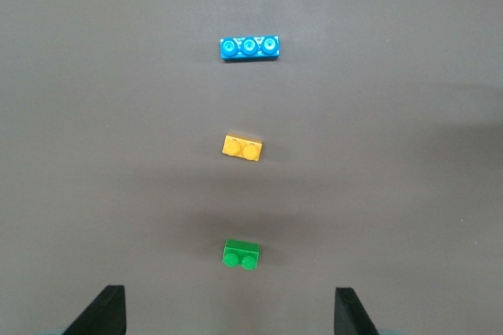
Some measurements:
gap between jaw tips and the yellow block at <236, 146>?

About 442 millimetres.

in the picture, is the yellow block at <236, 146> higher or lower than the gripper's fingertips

Higher.

